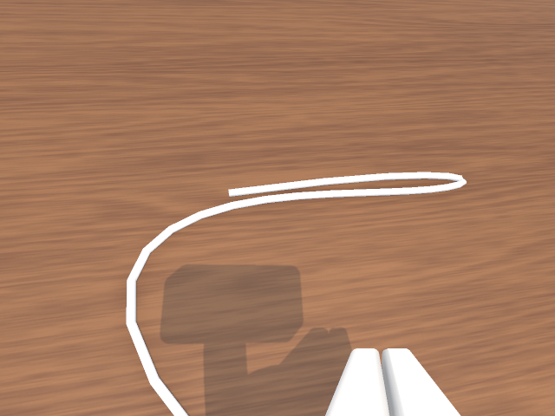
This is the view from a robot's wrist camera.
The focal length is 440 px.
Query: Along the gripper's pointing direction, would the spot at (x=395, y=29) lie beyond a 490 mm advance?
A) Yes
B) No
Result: B)
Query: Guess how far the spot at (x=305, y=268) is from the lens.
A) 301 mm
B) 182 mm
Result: B)
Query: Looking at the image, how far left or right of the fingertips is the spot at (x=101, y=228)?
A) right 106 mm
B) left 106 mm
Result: B)
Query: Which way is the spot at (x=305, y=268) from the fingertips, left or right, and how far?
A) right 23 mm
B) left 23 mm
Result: B)
